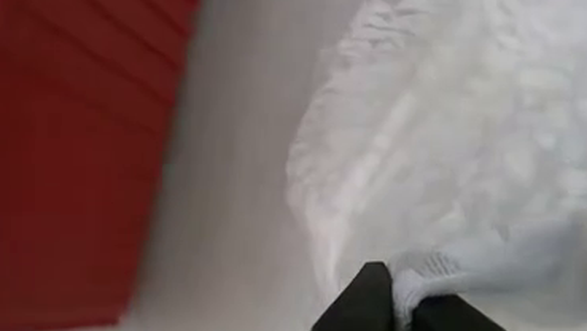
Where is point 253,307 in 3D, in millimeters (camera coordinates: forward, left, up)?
(410, 31, -114)

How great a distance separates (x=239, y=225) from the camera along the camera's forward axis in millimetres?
434

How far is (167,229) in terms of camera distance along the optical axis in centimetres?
45.4

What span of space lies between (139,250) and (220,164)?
3.93 inches

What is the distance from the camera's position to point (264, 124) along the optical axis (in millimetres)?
451

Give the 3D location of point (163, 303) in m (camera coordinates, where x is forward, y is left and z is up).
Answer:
(0.436, 0.108, -0.115)

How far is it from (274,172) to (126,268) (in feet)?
0.471

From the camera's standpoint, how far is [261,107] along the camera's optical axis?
45.6 cm

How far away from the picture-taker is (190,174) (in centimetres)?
46.2

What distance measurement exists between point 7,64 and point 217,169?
197 mm

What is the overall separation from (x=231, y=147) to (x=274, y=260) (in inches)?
4.22

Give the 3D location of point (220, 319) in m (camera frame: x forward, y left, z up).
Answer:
(0.417, 0.058, -0.124)

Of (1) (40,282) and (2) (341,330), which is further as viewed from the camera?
(1) (40,282)

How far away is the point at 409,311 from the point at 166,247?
0.389 metres

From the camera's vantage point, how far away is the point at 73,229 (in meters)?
0.364

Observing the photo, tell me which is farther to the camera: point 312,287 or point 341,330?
point 312,287

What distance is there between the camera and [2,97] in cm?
28.6

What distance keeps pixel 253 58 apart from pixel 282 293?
20.9cm

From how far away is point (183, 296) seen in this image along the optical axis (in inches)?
17.01

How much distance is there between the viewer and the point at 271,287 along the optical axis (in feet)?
1.345
